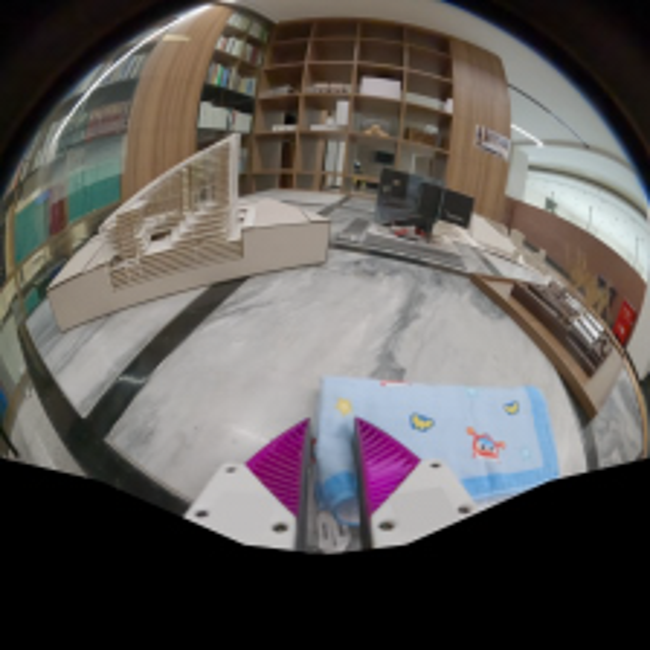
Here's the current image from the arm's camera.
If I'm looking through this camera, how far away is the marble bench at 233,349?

27.1 cm

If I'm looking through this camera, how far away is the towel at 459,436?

17.9 cm

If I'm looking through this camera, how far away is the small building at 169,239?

34.6 cm

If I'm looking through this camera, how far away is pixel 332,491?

13.1 cm

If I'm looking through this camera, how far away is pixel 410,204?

73.6 cm

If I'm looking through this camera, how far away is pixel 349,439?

16.9 cm

